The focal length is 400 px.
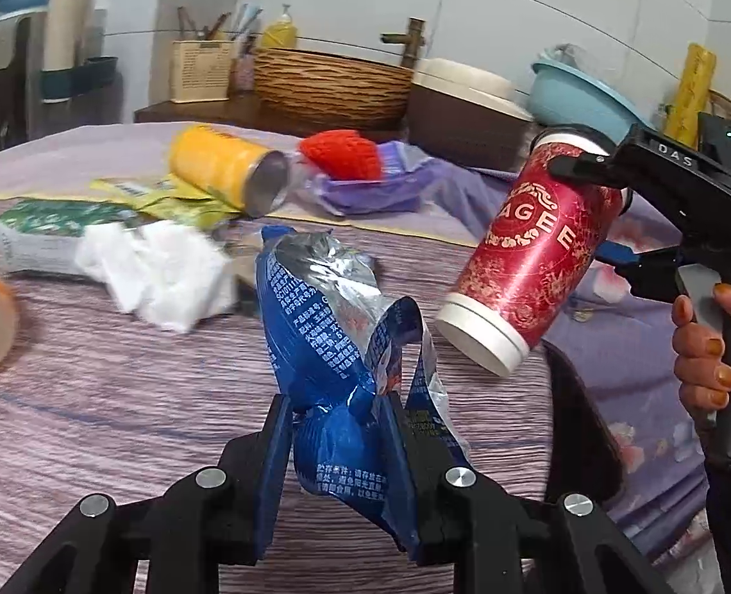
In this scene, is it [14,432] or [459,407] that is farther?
[459,407]

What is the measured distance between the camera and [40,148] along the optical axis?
405mm

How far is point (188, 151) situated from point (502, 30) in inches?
39.15

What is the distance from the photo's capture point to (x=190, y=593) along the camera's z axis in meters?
0.043

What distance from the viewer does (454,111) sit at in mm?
618

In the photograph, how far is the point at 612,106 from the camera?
622 mm

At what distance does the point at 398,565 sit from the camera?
0.468 feet

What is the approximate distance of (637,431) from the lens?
58.3cm

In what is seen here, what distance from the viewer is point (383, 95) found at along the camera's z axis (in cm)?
69.8

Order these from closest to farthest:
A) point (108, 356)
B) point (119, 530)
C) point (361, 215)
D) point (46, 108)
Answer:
point (119, 530) → point (108, 356) → point (361, 215) → point (46, 108)

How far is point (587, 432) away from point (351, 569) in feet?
1.570

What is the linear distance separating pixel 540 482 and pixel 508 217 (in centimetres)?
15.9

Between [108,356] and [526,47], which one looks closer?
[108,356]

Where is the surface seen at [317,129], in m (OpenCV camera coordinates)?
(-0.086, -0.317, 0.694)

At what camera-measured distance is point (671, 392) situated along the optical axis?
0.531m

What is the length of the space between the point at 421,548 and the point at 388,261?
0.298 metres

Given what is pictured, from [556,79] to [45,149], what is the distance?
964 mm

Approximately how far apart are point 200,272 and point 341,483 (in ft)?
0.511

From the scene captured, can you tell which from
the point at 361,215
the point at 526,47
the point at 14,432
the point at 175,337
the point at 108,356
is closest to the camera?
the point at 14,432

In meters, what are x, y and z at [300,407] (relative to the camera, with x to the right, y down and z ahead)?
(-0.019, 0.033, 0.114)

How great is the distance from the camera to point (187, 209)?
0.861 ft

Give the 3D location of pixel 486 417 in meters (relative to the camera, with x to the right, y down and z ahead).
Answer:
(0.075, 0.074, 0.227)

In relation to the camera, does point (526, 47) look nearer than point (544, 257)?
No
